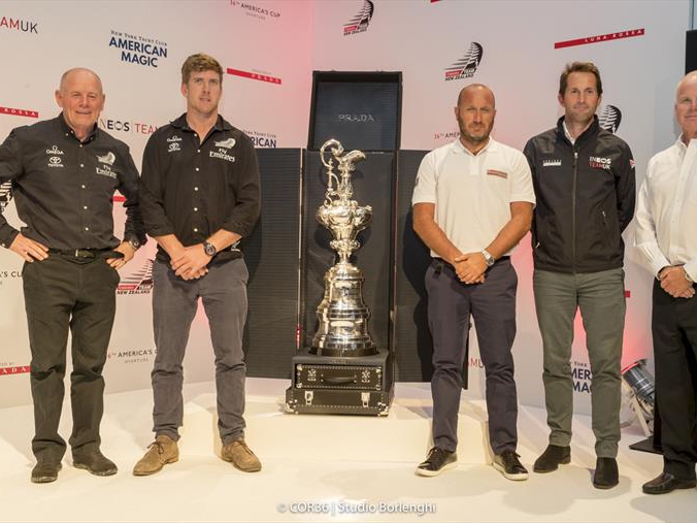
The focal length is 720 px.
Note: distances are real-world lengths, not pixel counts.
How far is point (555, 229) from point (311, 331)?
160 centimetres

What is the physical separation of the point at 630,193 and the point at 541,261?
540 millimetres

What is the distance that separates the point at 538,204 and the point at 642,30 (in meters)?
1.92

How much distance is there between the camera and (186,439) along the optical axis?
3723 mm

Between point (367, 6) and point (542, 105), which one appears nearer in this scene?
point (542, 105)

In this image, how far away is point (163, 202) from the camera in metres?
3.44

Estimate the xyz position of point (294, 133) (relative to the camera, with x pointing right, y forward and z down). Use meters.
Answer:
(-0.49, 6.55, -1.16)

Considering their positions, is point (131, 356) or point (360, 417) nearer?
point (360, 417)

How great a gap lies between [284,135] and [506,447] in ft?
12.7

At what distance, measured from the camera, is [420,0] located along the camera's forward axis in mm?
5853

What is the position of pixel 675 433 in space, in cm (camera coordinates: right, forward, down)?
(146, 321, 77)

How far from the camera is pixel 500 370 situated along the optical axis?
3390 millimetres

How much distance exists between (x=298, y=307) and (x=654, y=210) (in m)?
2.01

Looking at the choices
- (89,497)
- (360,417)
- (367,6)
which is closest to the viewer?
(89,497)

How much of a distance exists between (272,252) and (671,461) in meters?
2.37

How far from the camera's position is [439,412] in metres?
3.45

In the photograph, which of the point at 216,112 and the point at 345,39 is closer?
the point at 216,112

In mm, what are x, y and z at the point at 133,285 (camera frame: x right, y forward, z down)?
(-1631, 5511, 180)

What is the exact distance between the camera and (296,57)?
21.4ft

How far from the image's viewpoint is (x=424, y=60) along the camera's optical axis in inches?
230

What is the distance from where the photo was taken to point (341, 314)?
13.1ft

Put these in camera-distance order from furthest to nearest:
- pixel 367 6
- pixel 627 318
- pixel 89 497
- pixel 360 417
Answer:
pixel 367 6
pixel 627 318
pixel 360 417
pixel 89 497

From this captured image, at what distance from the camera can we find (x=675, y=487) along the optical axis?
10.6 ft
